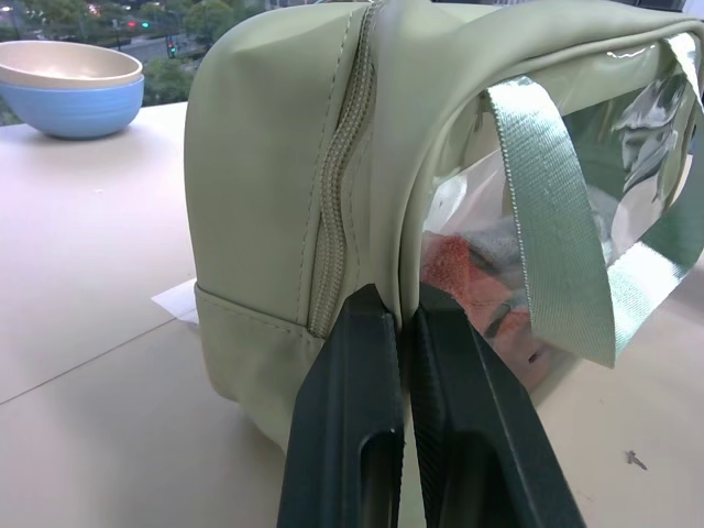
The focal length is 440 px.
For the surface at (x=625, y=419) and the zip teeth at (x=334, y=219), which is farther from the camera? surface at (x=625, y=419)
In three-dimensional space, how far apart are the zip teeth at (x=334, y=219) and the surface at (x=385, y=217)? Give it in mm. Number only. 28
Tell me which of the surface at (x=219, y=418) and the surface at (x=178, y=321) sits nearer to the lens. surface at (x=219, y=418)
